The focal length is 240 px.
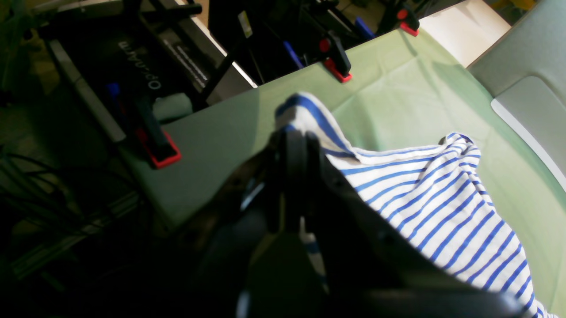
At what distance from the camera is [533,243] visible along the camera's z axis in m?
0.400

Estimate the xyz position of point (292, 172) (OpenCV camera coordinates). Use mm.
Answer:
(2, 5, 99)

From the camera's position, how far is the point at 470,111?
56.3 cm

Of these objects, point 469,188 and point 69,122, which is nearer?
point 469,188

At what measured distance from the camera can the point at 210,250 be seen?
59 millimetres

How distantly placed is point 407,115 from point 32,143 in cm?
132.4

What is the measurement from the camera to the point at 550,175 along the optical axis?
54.3 cm

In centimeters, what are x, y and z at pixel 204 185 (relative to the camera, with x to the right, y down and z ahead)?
(-9.3, 2.7, 26.8)

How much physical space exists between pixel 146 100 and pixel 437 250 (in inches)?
15.58

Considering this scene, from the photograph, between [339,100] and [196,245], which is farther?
[339,100]

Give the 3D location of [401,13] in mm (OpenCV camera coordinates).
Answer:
(309, -401, 647)

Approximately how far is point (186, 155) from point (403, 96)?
44.1 cm

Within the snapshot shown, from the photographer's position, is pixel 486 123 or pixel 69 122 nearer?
pixel 486 123

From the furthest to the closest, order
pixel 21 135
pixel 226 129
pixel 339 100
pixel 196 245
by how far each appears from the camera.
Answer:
pixel 21 135 → pixel 339 100 → pixel 226 129 → pixel 196 245

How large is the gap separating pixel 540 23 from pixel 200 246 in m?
0.821

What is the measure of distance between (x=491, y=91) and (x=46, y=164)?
1.509m

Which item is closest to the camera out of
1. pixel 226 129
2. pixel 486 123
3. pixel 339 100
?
pixel 226 129

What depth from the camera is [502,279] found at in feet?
1.054

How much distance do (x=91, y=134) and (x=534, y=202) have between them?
57.25 inches

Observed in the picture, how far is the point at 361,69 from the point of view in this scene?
1.629 feet

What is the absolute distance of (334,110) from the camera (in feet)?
1.332

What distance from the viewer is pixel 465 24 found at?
864mm

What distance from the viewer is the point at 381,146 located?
39.9cm
